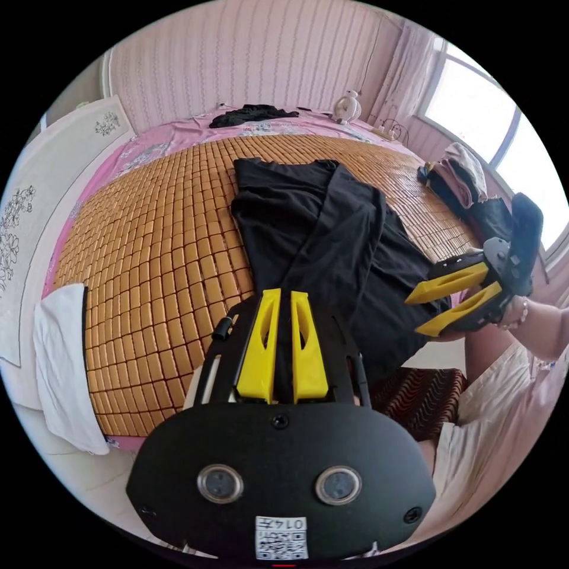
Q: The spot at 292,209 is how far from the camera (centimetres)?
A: about 26.8 centimetres
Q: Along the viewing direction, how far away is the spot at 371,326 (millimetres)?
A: about 226 millimetres
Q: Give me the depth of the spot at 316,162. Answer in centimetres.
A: about 42.4 centimetres
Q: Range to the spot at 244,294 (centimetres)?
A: about 23.1 centimetres
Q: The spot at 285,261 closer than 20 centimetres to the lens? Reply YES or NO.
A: NO
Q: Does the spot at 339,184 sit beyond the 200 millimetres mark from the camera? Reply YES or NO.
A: YES
